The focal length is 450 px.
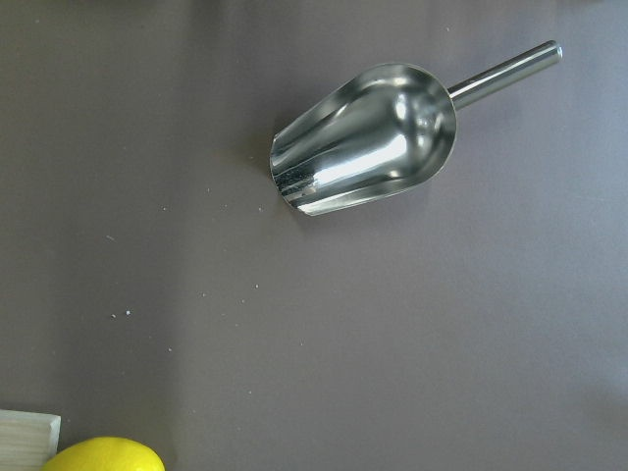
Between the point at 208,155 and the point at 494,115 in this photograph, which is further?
the point at 494,115

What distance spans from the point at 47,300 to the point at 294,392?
0.21m

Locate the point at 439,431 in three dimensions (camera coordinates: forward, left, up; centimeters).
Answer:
(39.4, -10.8, -17.1)

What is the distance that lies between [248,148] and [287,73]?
0.07 meters

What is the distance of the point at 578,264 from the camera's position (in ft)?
1.35

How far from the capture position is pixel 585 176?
0.41 metres

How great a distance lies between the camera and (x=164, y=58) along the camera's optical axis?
0.36 metres

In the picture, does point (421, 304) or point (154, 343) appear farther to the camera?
point (421, 304)

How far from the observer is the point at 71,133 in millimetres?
351

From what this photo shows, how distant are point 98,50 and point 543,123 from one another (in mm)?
379

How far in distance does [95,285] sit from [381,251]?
0.758 ft

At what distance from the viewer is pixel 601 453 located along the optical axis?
416 millimetres

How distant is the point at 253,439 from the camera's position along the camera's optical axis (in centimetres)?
37.2

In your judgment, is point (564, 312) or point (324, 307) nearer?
point (324, 307)

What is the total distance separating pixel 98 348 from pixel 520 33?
44.4 cm

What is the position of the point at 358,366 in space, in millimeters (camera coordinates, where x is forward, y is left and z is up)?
(384, -37, -112)

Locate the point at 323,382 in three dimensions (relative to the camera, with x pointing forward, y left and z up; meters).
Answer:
(0.380, -0.007, -0.124)

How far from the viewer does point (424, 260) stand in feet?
1.28

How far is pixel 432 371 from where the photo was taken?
15.46 inches

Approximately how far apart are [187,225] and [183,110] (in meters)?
0.09

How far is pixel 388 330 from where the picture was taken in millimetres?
387
